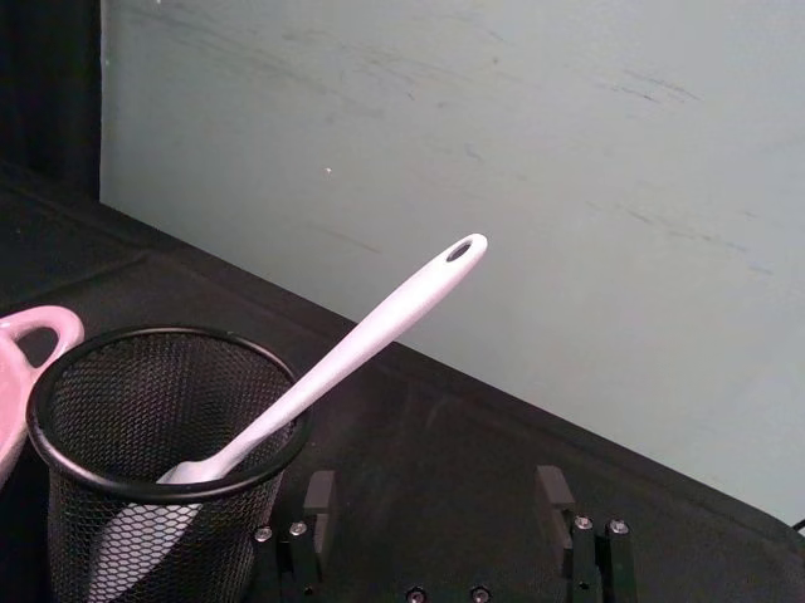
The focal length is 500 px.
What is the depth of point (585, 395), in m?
0.75
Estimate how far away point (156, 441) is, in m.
0.22
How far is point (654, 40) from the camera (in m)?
0.56
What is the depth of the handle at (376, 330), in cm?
19.0
